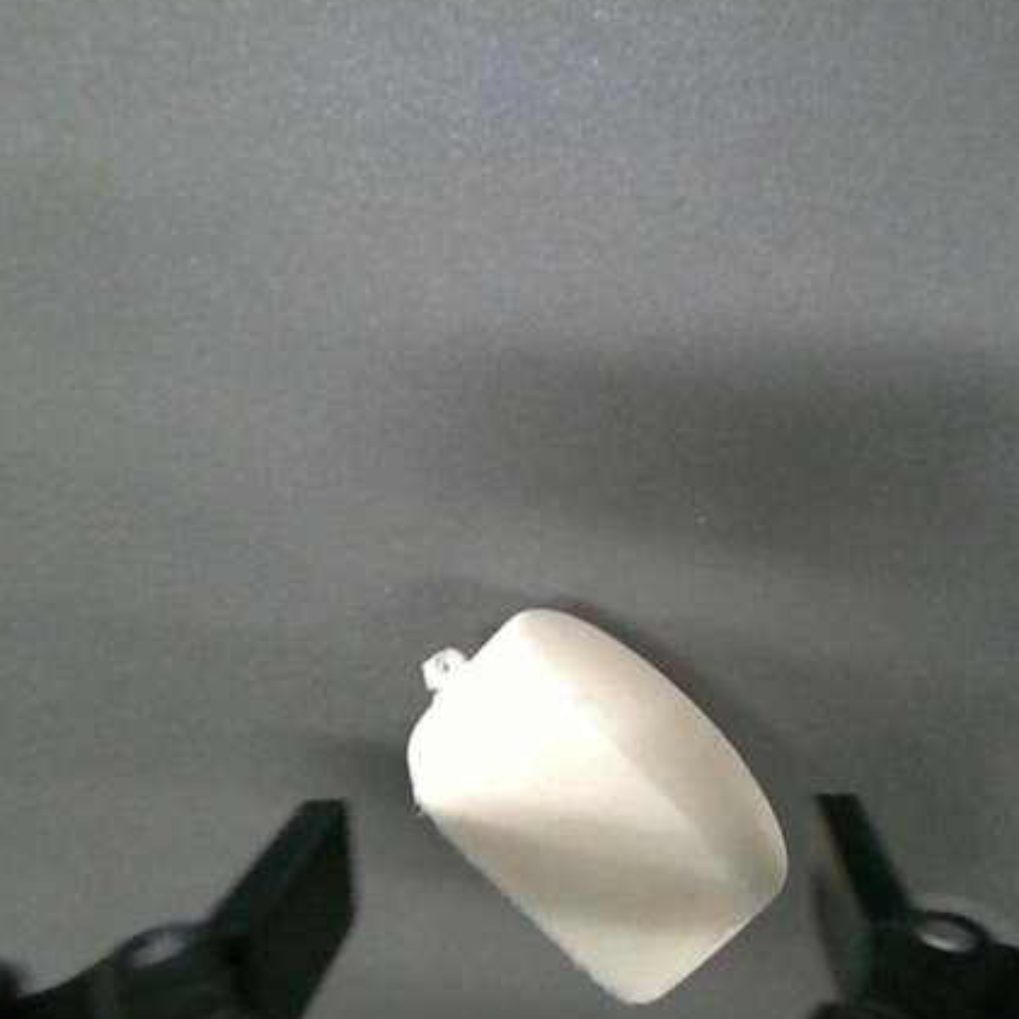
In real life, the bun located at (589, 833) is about 7.3 cm long.
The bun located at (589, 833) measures 4.3 cm across.
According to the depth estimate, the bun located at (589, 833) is 14.5 cm from the camera.
